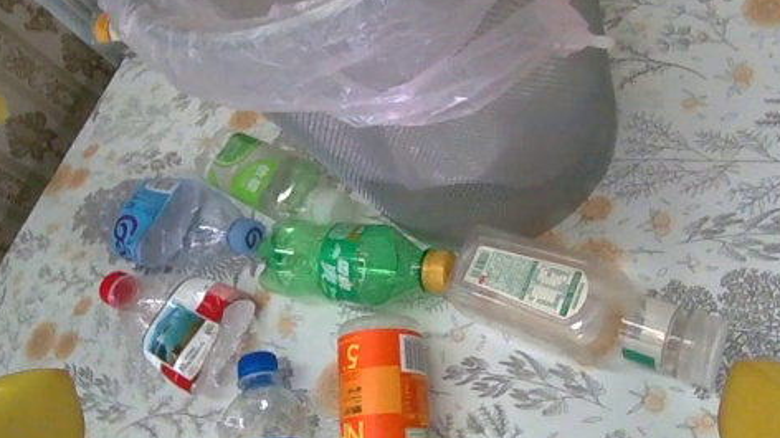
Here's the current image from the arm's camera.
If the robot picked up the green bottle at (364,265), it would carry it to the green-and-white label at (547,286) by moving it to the right in the frame.
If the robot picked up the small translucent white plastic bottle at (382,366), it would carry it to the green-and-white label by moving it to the right in the frame.
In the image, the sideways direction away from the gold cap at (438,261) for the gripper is left.
